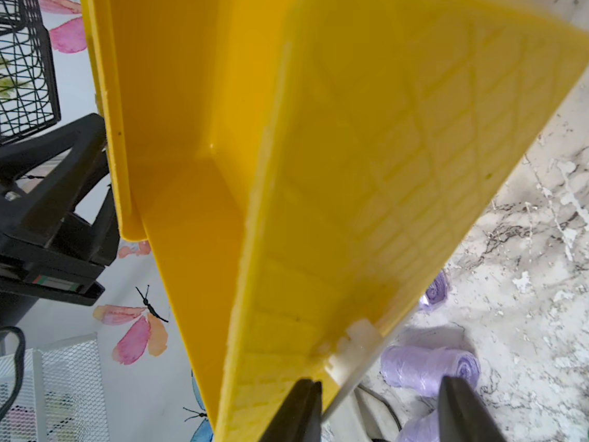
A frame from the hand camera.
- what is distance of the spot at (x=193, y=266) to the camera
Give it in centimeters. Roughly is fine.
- About 22 cm.
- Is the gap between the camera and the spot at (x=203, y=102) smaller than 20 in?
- yep
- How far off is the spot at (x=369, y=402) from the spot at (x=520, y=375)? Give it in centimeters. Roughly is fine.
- Approximately 23 cm.
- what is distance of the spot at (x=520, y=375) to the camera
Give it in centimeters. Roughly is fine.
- It's roughly 24 cm from the lens.
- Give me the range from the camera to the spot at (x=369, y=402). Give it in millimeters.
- I'd estimate 426 mm.
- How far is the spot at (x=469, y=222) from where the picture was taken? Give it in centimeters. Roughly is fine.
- That's 9 cm.
